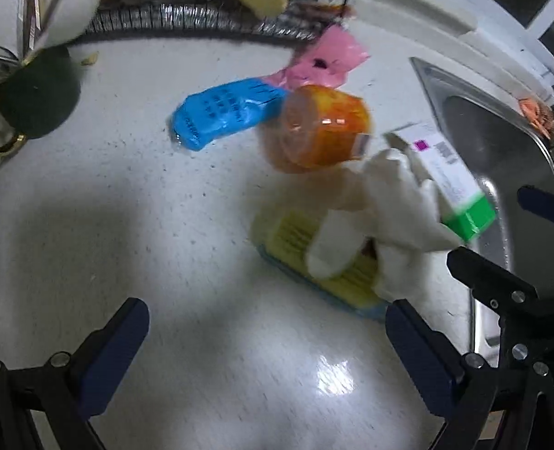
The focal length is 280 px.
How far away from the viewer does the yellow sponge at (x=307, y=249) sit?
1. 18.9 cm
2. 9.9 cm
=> 1
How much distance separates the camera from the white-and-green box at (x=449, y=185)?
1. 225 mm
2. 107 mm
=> 1
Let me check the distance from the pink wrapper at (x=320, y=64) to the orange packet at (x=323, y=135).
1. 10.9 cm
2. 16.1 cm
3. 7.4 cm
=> 1
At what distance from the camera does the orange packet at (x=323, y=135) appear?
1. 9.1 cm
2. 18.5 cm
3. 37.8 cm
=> 2
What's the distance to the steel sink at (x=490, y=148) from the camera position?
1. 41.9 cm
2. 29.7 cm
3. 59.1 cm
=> 1
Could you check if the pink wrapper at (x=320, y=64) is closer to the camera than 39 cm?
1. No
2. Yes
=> 2
